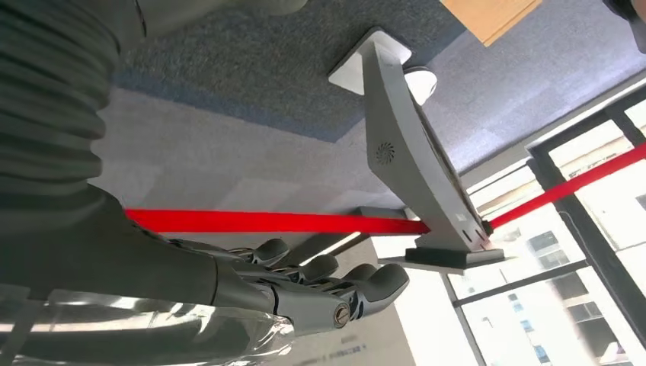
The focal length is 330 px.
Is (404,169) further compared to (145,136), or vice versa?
(145,136)

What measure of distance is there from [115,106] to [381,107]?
3.940ft

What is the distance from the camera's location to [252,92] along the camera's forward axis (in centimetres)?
161.5

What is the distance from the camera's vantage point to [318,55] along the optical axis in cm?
149.4

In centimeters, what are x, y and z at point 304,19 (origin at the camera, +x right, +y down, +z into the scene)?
(-7.0, -66.9, 130.3)

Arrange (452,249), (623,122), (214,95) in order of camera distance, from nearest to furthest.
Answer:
(452,249) → (214,95) → (623,122)

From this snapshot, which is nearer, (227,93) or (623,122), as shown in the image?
(227,93)

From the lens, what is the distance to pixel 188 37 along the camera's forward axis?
1257mm

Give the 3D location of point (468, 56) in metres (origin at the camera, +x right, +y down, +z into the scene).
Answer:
(0.803, -0.712, 1.780)

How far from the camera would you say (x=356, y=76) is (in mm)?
1621

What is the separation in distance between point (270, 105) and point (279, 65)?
0.935ft

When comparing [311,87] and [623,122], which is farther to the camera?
[623,122]

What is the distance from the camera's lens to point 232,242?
341.6cm

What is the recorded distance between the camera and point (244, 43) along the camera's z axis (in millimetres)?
1344

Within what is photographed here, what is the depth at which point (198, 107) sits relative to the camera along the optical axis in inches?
63.85

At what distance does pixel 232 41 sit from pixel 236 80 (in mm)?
223

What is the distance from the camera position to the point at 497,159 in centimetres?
319.9

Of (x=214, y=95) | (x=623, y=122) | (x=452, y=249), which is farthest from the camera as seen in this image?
(x=623, y=122)

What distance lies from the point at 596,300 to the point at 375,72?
283.1 centimetres

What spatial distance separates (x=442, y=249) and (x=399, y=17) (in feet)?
3.275

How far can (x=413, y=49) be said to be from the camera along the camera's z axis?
1.610 meters

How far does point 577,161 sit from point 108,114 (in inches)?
147.34

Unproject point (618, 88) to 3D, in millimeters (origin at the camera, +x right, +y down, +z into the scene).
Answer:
(2272, -754, 2492)
